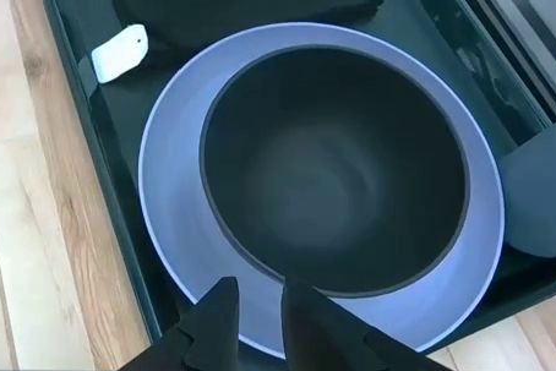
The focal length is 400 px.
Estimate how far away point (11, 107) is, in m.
0.303
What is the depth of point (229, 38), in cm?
29.0
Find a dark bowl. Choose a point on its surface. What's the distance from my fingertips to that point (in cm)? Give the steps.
Where the fingertips would meet: pixel (259, 290), depth ≈ 10.9 cm
Dark bowl: pixel (334, 163), depth ≈ 27.5 cm
Ahead = object depth - fingertip depth = 27.5 - 10.9 = 16.6 cm
Right of the fingertips ≈ 6.8 cm
Down from the fingertips ≈ -6.0 cm
Distance = sqrt(ahead^2 + right^2 + down^2) = sqrt(16.6^2 + 6.8^2 + (-6.0)^2) = 18.9 cm
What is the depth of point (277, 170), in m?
0.273
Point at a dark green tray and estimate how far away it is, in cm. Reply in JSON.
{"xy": [432, 28], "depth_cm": 37.0}
